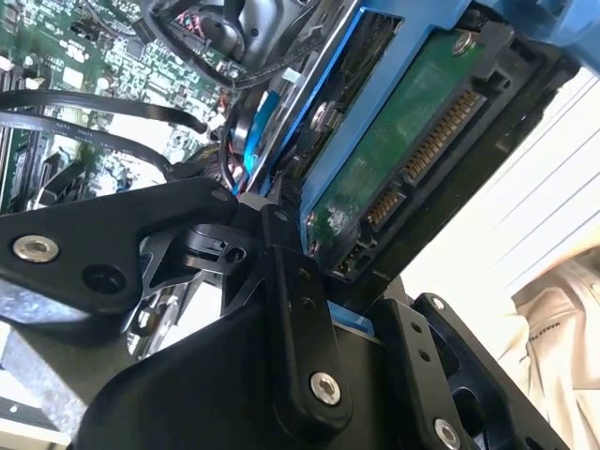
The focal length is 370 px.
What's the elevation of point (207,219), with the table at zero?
It's 23.2 cm up.
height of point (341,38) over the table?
It's 14.7 cm up.
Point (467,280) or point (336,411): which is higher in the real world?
It's point (336,411).
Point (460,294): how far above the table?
It's 0.0 cm up.
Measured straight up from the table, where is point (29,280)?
It's 27.1 cm up.
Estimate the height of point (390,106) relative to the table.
It's 20.9 cm up.
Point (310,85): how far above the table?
It's 14.4 cm up.
